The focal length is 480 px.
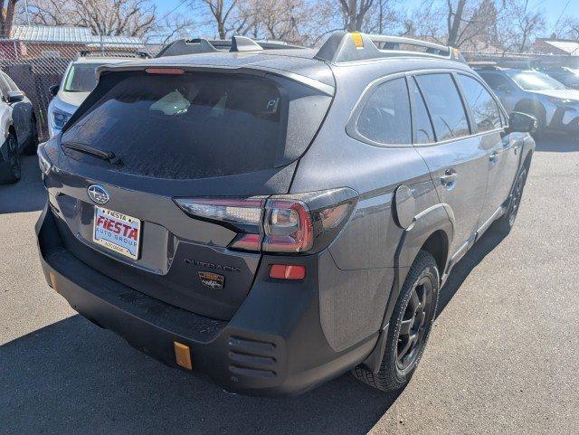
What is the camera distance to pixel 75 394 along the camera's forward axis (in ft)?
8.84

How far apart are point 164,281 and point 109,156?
0.65 m

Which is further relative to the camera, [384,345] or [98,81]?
[98,81]

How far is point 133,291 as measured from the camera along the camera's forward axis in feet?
7.43

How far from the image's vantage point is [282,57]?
8.00 ft

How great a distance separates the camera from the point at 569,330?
137 inches

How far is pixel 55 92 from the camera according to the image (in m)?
8.14

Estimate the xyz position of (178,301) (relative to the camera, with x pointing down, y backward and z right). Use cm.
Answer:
(37, -210, -48)

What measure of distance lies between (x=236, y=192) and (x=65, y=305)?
95.8 inches

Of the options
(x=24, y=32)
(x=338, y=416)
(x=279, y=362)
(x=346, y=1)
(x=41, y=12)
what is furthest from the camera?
(x=41, y=12)

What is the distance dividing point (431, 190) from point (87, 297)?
1.84 m

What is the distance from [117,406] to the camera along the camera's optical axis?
262 centimetres

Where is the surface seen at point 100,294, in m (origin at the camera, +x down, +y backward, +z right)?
(0.36, -2.28, -0.90)

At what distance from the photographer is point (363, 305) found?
2117 mm

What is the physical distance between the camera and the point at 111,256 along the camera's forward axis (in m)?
2.28

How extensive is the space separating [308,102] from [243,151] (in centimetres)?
35

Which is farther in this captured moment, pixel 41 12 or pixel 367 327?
pixel 41 12

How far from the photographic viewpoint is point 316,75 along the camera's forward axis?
2.18 metres

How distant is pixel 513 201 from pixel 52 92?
7340mm

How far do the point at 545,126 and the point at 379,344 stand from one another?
1161 centimetres

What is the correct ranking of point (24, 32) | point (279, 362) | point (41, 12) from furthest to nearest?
point (41, 12) > point (24, 32) > point (279, 362)

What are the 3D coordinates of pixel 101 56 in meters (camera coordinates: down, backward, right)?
(-3.27, -9.75, -3.81)

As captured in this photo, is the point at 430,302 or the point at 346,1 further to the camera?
the point at 346,1
